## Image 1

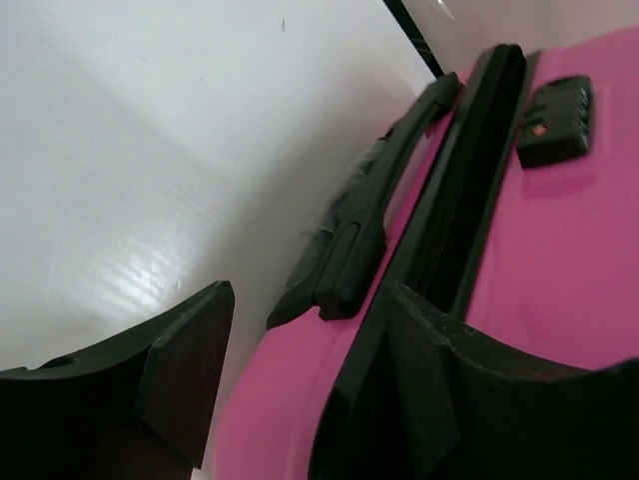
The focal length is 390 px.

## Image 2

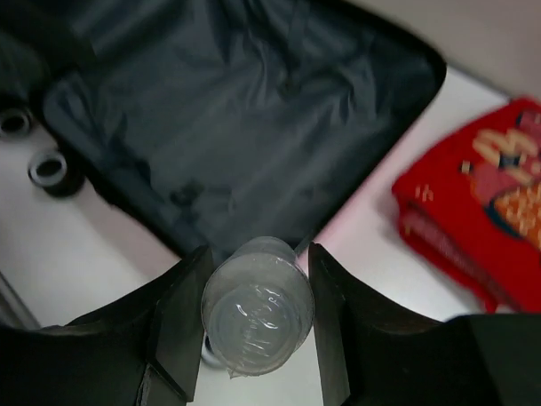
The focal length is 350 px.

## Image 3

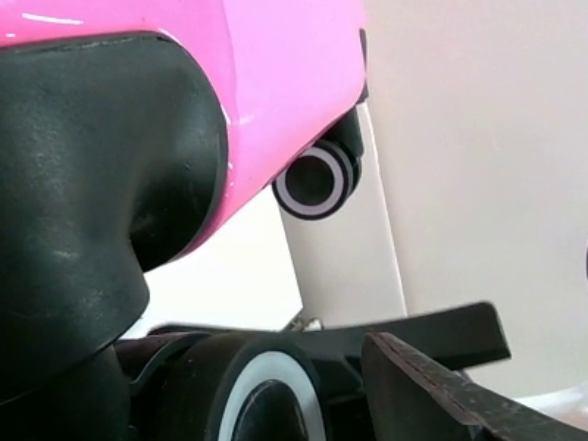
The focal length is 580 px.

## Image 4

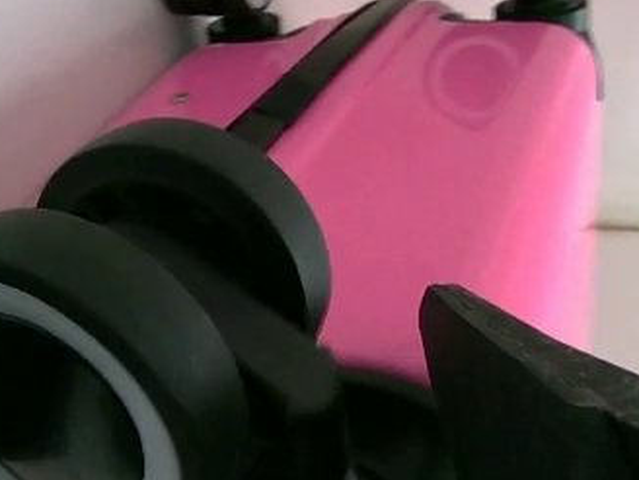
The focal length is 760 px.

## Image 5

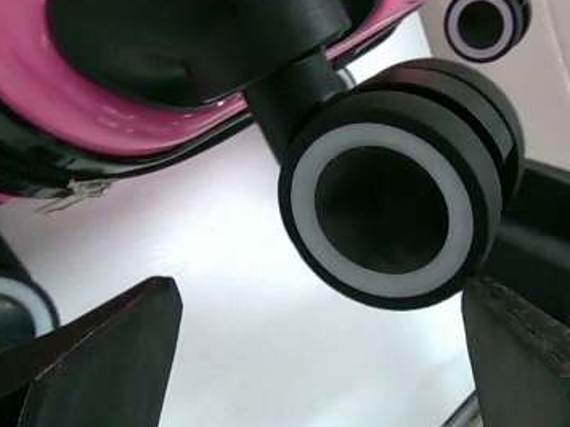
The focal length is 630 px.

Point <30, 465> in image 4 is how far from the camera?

10.5 cm

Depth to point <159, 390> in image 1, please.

8.7 cm

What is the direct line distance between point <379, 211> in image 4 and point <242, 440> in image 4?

13.5 cm

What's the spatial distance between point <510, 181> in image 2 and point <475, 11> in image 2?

26.9 cm

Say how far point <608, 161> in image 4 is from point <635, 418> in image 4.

74.0 cm

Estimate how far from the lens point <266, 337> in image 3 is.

11.4 cm

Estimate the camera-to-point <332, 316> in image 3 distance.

86.2 cm

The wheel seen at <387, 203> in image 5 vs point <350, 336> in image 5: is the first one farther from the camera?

no

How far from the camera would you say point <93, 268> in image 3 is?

6.9 cm

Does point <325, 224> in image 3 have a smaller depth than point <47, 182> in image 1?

no

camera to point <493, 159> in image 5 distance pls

14.7 cm

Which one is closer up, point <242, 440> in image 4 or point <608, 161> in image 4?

point <242, 440> in image 4

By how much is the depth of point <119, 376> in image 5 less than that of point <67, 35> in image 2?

10.2 cm

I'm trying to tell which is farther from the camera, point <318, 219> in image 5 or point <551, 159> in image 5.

point <551, 159> in image 5

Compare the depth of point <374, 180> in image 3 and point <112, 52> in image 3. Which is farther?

point <374, 180> in image 3

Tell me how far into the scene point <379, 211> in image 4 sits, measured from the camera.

23.0 cm

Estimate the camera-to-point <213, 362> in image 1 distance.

12.6 cm

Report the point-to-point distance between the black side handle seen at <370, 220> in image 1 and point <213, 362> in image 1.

10.0 cm

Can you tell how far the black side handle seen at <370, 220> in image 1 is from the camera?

19.0 cm

